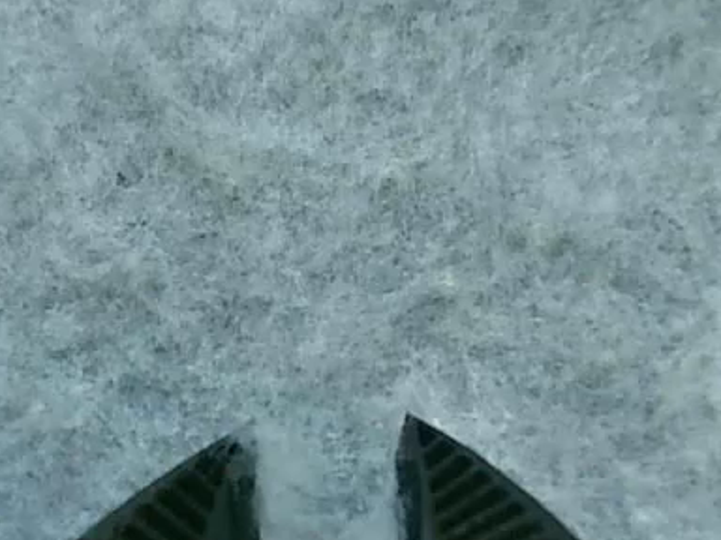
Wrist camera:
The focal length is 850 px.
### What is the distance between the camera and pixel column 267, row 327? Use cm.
Roughly 13.0 cm from the viewpoint.

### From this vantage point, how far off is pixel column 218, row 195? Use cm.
The camera is 13.4 cm from pixel column 218, row 195.

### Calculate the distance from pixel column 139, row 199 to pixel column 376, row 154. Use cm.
They're about 3.8 cm apart.

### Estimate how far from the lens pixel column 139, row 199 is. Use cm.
Roughly 13.3 cm.

